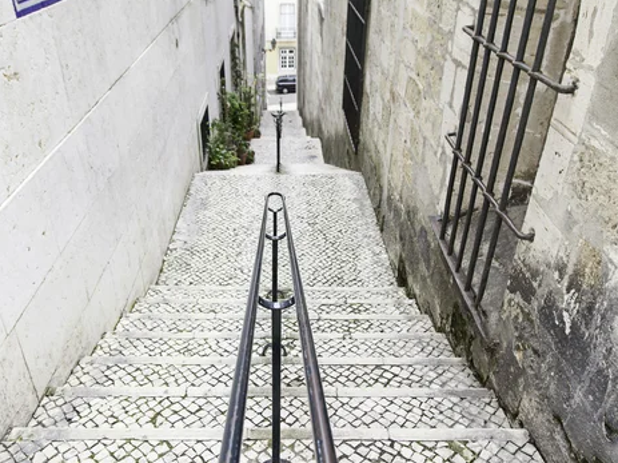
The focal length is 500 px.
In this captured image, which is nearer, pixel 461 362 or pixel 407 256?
pixel 461 362

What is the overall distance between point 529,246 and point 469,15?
1385 millimetres

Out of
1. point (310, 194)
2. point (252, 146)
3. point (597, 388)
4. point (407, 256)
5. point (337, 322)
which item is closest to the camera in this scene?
point (597, 388)

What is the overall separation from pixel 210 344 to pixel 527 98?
203cm

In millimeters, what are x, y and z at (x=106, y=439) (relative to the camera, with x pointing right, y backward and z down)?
(-759, -1817, 778)

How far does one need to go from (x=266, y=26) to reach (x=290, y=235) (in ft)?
91.0

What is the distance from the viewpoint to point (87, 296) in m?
2.69

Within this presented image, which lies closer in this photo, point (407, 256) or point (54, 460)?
point (54, 460)

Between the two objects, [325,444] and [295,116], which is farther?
[295,116]

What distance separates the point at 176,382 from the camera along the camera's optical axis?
2.42 meters

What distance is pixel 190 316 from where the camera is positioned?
3.32m

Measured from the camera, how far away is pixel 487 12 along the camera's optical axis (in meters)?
2.48

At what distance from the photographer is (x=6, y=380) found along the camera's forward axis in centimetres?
186

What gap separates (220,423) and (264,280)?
1.90 metres

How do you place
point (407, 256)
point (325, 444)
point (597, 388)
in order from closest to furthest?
point (325, 444) < point (597, 388) < point (407, 256)

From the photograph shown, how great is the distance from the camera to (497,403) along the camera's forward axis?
2.17 metres

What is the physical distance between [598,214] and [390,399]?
1.13 metres

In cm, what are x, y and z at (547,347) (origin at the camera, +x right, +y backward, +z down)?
(84, -180, 41)

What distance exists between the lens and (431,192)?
3.28 meters

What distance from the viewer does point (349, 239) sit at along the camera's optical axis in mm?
4981

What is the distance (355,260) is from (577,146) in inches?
119

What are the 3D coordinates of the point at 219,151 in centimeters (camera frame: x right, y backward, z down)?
(-137, -753, -122)

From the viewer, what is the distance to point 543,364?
1.83 meters
